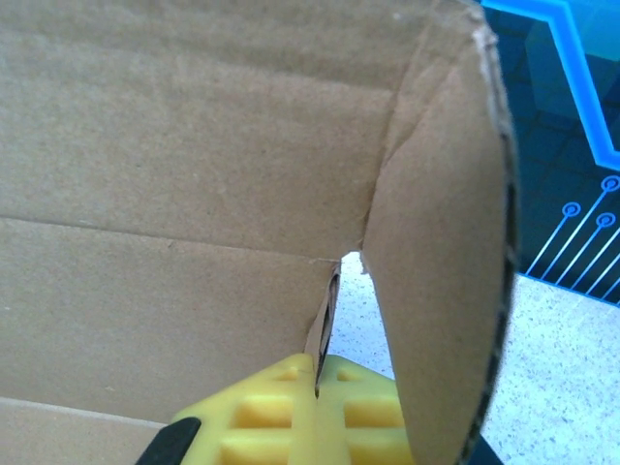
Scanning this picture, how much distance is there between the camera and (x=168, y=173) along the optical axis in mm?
79

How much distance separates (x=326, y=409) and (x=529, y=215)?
44.2 cm

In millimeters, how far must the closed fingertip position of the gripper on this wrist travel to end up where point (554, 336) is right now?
372

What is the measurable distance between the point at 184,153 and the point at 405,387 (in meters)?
0.059

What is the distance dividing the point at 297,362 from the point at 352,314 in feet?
0.868

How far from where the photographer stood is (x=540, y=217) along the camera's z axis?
427 millimetres

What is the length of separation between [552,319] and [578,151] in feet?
0.571

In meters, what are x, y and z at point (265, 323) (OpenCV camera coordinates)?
(-0.013, 0.026, 0.112)

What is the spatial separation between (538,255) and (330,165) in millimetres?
465

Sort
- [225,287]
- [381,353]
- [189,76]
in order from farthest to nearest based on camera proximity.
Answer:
[381,353] → [225,287] → [189,76]

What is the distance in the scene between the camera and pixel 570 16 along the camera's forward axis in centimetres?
32.9

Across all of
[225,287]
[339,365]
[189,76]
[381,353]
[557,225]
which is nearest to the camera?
[189,76]

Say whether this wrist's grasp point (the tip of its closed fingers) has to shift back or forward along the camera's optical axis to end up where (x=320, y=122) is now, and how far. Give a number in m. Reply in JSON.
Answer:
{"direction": "back", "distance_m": 0.027}

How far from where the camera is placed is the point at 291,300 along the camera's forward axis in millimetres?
104

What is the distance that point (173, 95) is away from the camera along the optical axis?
0.065 m

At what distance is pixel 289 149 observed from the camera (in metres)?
0.071

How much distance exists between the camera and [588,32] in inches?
13.05

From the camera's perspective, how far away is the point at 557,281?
1.511 ft

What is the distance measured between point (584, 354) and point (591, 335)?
0.034 metres

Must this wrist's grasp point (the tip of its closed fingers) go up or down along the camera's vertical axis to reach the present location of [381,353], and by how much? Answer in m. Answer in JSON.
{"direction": "down", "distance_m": 0.063}

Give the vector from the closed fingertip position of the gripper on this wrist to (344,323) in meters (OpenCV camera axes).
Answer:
(0.028, 0.042, 0.241)

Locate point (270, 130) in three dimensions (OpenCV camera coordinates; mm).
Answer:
(-7, -19, 68)

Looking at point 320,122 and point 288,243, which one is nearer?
point 320,122

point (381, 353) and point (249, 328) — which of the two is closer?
point (249, 328)

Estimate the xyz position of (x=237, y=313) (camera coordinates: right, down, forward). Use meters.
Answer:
(-0.022, 0.022, 0.111)

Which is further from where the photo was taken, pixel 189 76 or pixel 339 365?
pixel 339 365

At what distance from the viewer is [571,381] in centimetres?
33.0
